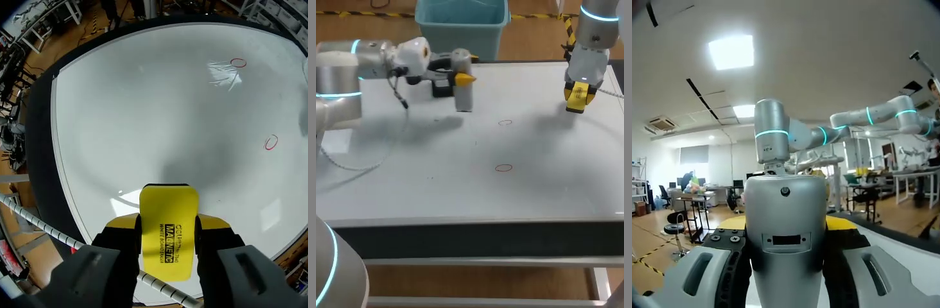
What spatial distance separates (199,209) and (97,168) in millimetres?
159

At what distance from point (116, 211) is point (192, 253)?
0.422 feet

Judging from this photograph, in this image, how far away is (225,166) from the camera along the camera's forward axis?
6.69 inches

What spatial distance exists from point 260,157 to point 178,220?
17.1 centimetres

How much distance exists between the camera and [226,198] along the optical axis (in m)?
0.166

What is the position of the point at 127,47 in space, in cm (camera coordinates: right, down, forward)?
(-5.8, -21.0, 20.4)

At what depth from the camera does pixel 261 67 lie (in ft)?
0.567

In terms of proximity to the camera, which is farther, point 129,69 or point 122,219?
point 129,69

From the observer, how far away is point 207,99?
18.0cm

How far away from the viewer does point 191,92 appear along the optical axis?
184 millimetres

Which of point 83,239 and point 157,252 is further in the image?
point 83,239

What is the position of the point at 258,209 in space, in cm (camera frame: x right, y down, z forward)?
(16.7, 9.0, 15.7)

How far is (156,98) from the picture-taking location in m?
0.188

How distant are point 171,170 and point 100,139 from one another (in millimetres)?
113

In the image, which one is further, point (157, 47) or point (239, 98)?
point (157, 47)

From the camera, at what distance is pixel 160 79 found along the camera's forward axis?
0.624 ft

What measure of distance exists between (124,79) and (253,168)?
249 mm

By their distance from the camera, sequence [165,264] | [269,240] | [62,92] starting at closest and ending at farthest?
[165,264] < [269,240] < [62,92]

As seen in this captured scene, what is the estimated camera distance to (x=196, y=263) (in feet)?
0.487

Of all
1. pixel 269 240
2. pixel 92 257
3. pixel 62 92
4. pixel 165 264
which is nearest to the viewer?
pixel 92 257

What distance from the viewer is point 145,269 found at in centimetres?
8.6

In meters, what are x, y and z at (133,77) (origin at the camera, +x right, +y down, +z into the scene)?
(-0.037, -0.124, 0.196)

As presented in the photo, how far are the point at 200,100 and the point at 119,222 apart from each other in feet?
0.604
